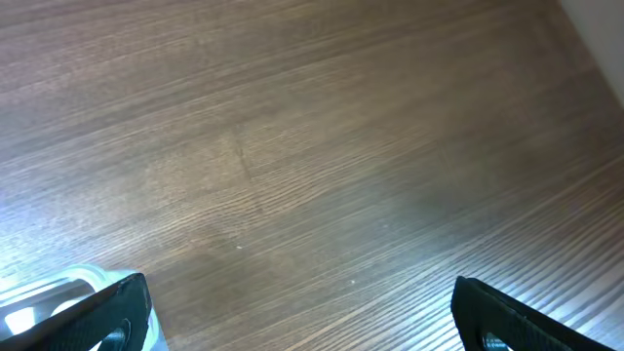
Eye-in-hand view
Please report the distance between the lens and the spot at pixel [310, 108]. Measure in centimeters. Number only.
35.2
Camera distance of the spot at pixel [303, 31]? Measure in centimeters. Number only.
37.0
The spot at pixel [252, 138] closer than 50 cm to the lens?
yes
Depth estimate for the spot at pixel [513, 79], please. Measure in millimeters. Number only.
406
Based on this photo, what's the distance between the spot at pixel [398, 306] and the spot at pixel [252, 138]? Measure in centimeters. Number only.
23.2
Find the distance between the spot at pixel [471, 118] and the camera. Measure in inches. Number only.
15.1
